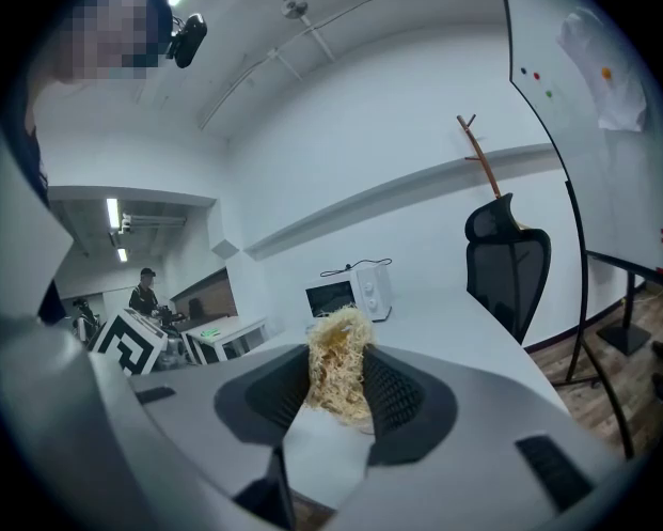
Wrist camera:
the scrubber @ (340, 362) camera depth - 3.9 inches
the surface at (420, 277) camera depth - 39.0 inches
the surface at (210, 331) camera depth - 44.3 inches
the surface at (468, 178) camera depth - 30.5 inches
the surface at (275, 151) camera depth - 51.2 inches
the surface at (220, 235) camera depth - 59.1 inches
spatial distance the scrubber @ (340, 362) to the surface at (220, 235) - 73.8 inches
